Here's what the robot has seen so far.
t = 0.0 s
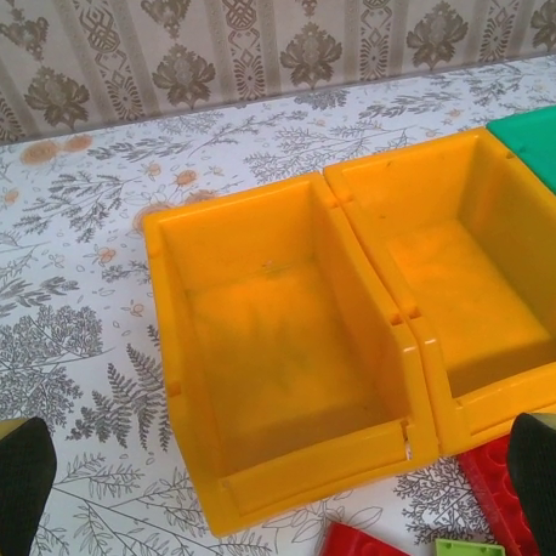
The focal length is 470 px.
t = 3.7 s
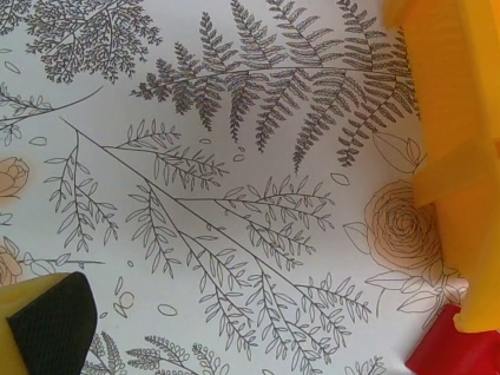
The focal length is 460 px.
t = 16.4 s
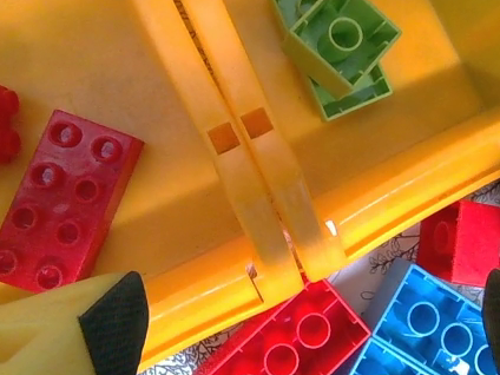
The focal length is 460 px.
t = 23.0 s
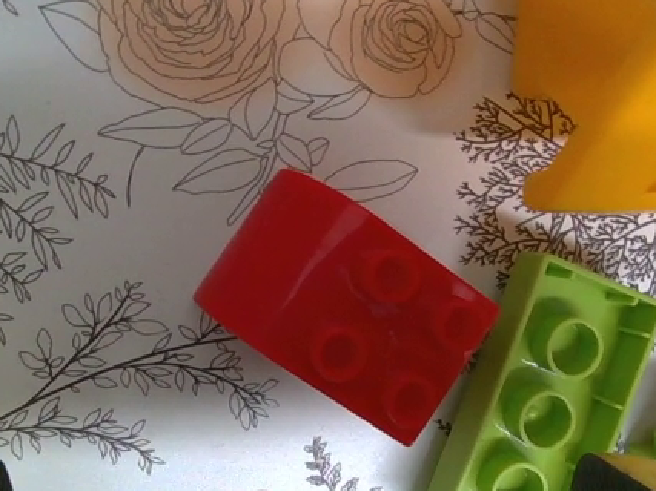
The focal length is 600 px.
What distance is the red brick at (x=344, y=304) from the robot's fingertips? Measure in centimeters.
3.2 centimetres

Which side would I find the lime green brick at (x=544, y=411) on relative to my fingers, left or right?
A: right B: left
A

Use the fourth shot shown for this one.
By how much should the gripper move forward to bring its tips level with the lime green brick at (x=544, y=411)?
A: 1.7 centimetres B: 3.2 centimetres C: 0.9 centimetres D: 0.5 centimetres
B

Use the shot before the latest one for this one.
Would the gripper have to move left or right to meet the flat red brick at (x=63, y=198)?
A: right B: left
B

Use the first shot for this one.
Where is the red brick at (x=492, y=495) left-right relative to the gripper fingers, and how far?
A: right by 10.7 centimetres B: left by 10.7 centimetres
A

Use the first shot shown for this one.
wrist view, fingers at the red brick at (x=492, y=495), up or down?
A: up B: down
B

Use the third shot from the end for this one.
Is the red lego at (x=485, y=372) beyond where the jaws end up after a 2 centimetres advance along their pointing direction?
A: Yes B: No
A

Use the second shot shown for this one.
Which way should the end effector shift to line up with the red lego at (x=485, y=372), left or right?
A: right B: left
A

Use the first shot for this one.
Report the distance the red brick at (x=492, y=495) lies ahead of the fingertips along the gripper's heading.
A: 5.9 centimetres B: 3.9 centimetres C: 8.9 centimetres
C

